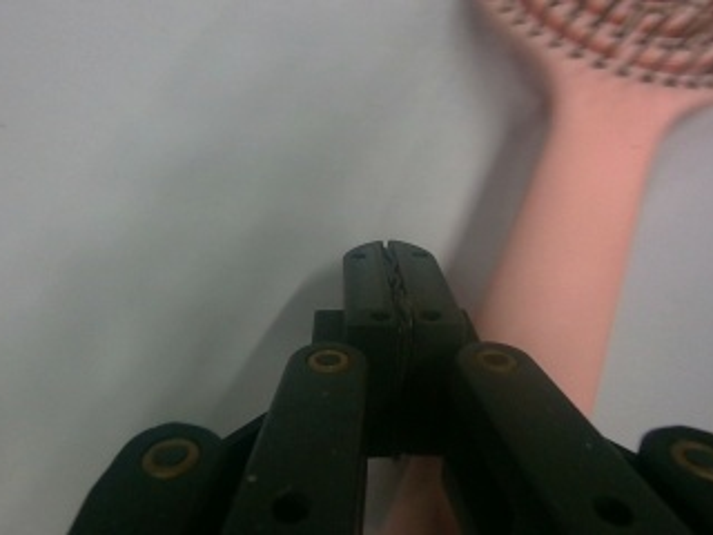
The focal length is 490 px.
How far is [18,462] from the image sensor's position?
109 millimetres

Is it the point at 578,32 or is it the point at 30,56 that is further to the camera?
the point at 30,56

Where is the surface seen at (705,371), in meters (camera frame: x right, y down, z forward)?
(0.078, 0.023, 0.111)

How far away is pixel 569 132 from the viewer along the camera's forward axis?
0.317ft

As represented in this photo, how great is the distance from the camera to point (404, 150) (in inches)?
4.73

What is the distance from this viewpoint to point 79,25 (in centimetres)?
12.7

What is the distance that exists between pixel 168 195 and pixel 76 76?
0.04 metres

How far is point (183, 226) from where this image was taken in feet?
0.39

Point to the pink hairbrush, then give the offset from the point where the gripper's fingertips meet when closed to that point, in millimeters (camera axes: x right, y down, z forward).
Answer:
(580, 224), offset (37, -16, -21)

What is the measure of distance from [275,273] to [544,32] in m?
0.08

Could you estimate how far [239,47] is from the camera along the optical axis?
125 millimetres

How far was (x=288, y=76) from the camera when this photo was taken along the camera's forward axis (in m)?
0.12

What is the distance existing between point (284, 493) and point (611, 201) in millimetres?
80

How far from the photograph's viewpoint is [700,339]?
0.366ft

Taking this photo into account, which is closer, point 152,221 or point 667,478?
point 667,478

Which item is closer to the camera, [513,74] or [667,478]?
[667,478]

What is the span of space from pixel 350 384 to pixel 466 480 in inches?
0.93

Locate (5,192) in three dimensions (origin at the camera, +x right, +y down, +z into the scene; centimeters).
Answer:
(-9.0, -1.9, 11.9)
